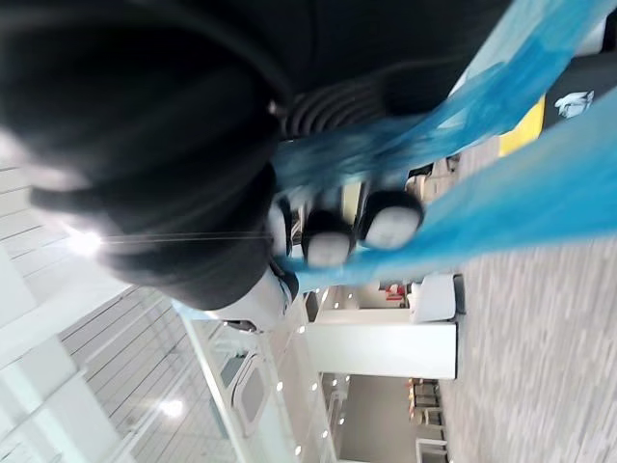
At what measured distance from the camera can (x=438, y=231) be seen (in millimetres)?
141

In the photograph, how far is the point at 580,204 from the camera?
0.297ft

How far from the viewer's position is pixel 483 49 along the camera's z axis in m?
0.107

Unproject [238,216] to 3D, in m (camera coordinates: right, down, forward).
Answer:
(-0.015, -0.007, 0.072)

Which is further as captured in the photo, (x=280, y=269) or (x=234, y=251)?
(x=280, y=269)

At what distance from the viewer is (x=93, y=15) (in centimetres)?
3.4

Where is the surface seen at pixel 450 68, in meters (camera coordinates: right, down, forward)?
(0.028, -0.033, 0.054)

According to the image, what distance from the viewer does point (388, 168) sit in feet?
0.324

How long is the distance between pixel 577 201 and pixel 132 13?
12.3 centimetres

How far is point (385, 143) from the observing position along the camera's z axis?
3.49 inches

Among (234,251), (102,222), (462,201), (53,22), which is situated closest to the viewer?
(53,22)

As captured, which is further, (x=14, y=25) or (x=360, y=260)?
(x=360, y=260)

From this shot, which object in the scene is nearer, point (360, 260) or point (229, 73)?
point (229, 73)

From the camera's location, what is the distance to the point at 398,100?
0.210ft

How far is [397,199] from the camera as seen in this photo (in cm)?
10.0

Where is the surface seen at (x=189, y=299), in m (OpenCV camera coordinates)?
(-0.033, 0.016, 0.088)

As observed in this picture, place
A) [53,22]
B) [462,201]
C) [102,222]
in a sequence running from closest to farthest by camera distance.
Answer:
[53,22] → [102,222] → [462,201]

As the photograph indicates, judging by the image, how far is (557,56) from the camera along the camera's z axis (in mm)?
101

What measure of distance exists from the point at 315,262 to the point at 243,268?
32 mm

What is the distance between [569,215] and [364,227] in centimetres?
6.4

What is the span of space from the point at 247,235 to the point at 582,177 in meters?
0.110

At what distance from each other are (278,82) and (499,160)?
104mm
